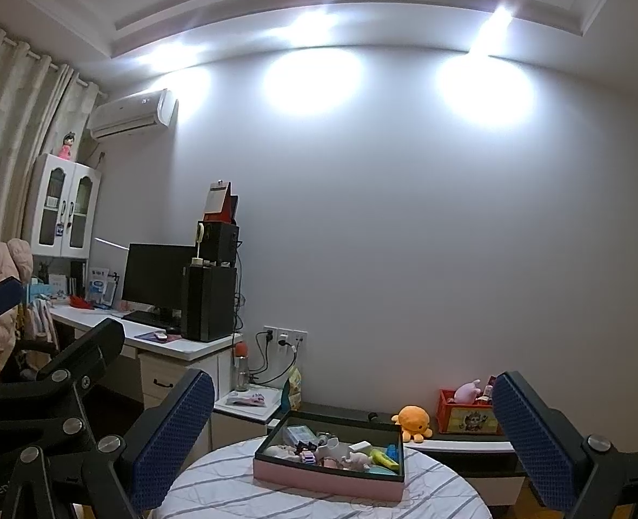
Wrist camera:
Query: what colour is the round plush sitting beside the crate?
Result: The round plush is orange.
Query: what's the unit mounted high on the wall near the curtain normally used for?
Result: It's an air conditioner, used to cool or heat the room.
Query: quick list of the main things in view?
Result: monitor, speakers, desk, wall cabinet, air conditioner, curtain, round table, open box of items, plush toys, gripper parts
Query: what's the real distance the point located at (360,446) to the point at (143,166)
I need it in meters. Answer in JSON.
Result: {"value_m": 2.30}
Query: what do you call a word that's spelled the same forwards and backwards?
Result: It's called a palindrome, like 'level'.
